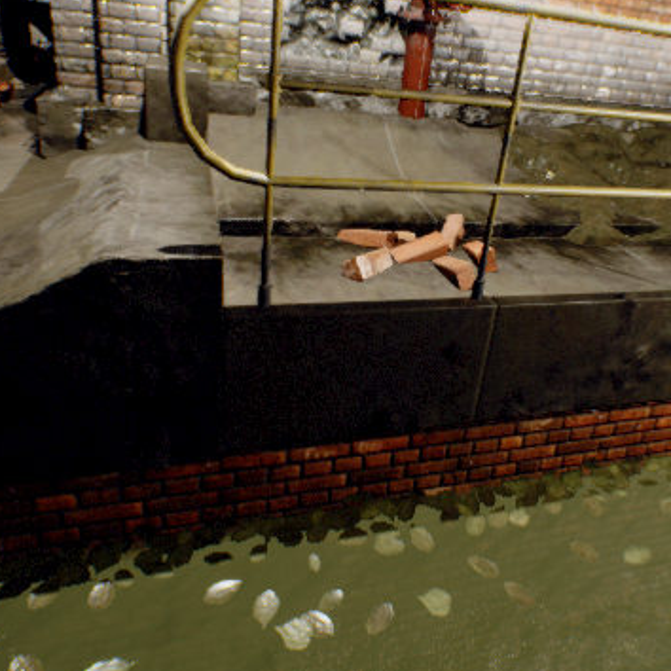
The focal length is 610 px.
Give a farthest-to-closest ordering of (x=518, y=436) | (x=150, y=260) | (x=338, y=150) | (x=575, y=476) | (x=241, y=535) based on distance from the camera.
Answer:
(x=338, y=150) → (x=575, y=476) → (x=518, y=436) → (x=241, y=535) → (x=150, y=260)

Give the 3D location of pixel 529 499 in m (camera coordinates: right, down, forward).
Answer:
(1.11, 0.91, 3.45)

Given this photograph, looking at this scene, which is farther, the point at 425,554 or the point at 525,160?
the point at 525,160

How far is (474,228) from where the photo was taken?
11.6ft

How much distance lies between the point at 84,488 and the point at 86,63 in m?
2.74

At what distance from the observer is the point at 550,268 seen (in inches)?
129

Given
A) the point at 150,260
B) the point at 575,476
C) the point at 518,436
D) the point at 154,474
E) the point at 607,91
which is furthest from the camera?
the point at 607,91

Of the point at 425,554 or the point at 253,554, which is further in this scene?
the point at 425,554

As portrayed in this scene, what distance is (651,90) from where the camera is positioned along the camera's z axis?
4.86m

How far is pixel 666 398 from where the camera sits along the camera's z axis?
3.44 m

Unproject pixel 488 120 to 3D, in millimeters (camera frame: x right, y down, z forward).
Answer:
(1242, -1747, 4608)

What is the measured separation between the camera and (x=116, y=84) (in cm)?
399

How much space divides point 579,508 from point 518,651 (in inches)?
51.8

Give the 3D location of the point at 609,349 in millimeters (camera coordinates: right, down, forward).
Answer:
(1482, 70, 3130)

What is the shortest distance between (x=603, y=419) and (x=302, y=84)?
2.59 m

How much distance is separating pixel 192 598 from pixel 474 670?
224cm

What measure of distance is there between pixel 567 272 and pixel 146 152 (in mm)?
2487

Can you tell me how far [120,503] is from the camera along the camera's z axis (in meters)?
3.00

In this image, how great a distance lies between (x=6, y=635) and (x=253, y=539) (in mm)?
1160

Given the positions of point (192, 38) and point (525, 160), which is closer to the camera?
point (192, 38)

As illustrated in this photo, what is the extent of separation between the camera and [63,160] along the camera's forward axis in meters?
4.04

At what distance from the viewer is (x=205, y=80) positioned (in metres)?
3.62

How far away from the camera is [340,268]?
3039mm
